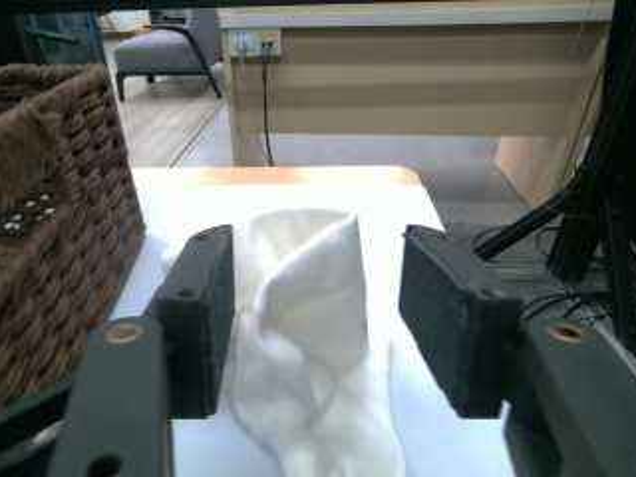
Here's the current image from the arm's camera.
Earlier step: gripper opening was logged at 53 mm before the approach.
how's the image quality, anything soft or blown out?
It's a bit soft overall, and the white areas in the middle are close to blown out.
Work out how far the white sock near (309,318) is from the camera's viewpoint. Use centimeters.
16.7 cm
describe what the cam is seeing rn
A dark two-finger gripper is open around a crumpled white cloth item on a white tabletop, with a brown woven basket at left and an office-like room behind.
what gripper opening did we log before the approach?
53 mm
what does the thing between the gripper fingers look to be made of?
soft white fabric
